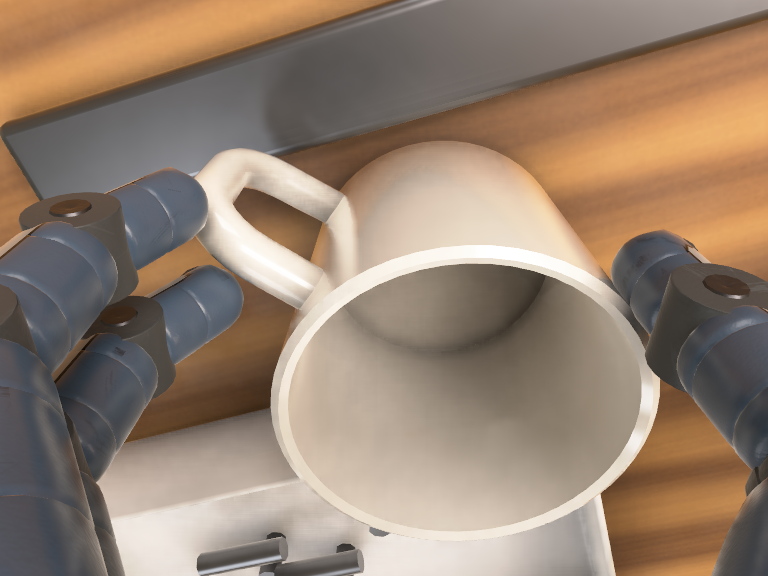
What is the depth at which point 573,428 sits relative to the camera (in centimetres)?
16.1

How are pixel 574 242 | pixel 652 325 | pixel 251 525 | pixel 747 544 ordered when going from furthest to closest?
pixel 251 525, pixel 574 242, pixel 652 325, pixel 747 544

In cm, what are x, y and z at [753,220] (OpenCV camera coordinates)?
(12.9, -2.4, 20.0)

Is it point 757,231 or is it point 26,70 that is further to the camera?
point 757,231

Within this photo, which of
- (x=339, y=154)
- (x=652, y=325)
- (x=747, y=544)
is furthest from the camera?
(x=339, y=154)

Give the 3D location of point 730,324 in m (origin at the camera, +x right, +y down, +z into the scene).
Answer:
(0.057, 0.006, 0.093)

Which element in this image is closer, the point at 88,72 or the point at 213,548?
the point at 88,72

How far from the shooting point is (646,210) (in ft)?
0.652

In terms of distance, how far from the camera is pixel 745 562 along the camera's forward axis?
0.060 meters

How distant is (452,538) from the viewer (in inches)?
6.10

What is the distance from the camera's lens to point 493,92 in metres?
0.170

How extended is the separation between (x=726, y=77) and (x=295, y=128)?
0.439 ft

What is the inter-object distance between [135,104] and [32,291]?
0.112 m

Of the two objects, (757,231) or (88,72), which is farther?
(757,231)

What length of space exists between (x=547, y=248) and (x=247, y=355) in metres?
0.149

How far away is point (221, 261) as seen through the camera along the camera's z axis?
12.7 cm

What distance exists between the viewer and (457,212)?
0.419ft

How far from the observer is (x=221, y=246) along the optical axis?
12.5 centimetres

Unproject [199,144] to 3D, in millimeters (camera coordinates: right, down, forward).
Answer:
(-58, -45, 179)

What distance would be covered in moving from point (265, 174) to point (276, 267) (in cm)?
4.6

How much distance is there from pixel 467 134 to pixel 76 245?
0.424 ft

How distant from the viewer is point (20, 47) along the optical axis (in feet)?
0.572

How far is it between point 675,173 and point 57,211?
0.182 meters
